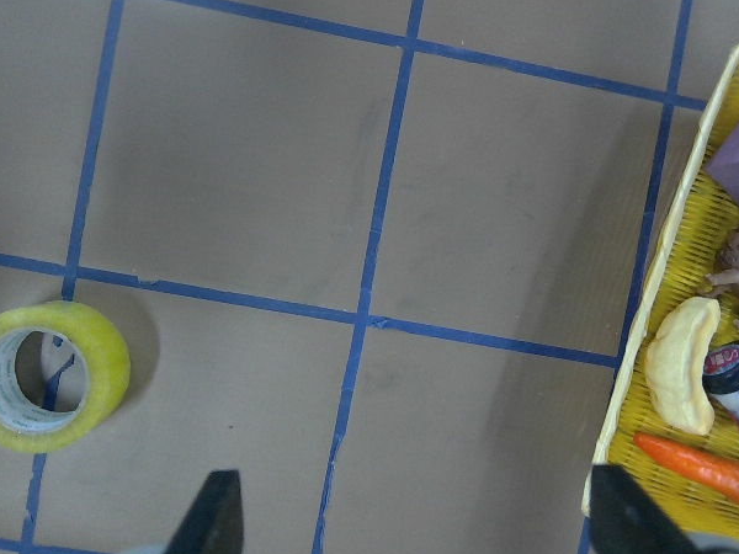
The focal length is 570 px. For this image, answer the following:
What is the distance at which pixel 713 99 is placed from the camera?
1.446 ft

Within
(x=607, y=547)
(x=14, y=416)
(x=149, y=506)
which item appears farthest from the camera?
(x=149, y=506)

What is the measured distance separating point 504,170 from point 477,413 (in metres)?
0.214

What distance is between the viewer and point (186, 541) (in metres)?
0.113

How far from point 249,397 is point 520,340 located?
241mm

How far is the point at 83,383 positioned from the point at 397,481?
0.923 ft

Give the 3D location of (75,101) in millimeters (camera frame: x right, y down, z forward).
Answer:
(-241, -144, 467)

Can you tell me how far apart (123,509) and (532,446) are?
359 millimetres

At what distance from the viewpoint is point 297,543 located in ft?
1.633

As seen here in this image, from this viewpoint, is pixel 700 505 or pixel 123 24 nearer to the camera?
pixel 123 24

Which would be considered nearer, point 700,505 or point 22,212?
point 22,212

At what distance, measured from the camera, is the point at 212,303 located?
48.3 cm

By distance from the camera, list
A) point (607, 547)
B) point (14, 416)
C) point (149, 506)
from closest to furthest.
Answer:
point (607, 547), point (14, 416), point (149, 506)

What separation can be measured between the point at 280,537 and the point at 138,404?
0.168 m

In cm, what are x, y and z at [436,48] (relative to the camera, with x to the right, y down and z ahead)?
(5.7, -19.4, 48.6)

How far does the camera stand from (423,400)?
500 millimetres

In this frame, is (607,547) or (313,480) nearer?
(607,547)

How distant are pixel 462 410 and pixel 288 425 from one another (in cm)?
15.2

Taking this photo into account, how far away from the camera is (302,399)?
1.616ft

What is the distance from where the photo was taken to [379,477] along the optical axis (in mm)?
501

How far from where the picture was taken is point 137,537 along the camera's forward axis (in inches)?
19.23

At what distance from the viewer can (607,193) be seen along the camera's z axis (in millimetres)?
504

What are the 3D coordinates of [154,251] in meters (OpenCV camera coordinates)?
(-0.180, -0.021, 0.478)
